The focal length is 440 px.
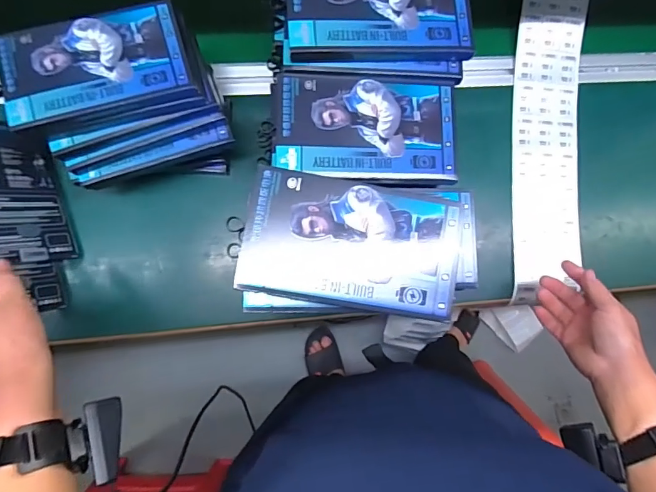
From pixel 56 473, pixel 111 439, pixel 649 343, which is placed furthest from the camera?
pixel 649 343

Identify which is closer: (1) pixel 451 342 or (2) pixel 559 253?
(2) pixel 559 253

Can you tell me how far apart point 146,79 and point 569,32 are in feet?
1.770

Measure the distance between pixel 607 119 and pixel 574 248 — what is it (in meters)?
0.181

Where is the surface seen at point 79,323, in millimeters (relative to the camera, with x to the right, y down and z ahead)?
(-349, 108, 651)

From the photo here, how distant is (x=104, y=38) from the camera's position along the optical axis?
1.394 ft

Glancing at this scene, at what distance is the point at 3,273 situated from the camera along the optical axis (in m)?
0.432

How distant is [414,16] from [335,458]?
36.9 cm

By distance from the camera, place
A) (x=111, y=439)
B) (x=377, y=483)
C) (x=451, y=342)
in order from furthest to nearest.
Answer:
(x=451, y=342), (x=111, y=439), (x=377, y=483)

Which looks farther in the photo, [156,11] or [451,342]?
[451,342]

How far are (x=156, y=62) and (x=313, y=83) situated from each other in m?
0.151

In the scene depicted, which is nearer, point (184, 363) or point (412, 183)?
point (412, 183)

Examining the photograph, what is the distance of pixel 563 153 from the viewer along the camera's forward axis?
59.3 centimetres

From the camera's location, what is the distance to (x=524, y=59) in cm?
58.6

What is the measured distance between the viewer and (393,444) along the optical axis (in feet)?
1.100

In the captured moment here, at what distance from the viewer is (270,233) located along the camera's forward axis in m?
0.332

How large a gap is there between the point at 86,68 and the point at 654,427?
606 millimetres

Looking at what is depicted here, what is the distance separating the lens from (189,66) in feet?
1.413

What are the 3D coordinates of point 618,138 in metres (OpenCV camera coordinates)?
(0.411, -0.153, 0.595)

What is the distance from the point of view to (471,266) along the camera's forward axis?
0.407 m

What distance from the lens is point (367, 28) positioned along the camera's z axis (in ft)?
1.233

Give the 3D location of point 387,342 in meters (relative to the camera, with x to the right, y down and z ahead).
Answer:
(0.163, 0.259, 1.194)

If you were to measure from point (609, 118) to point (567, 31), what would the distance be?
133mm
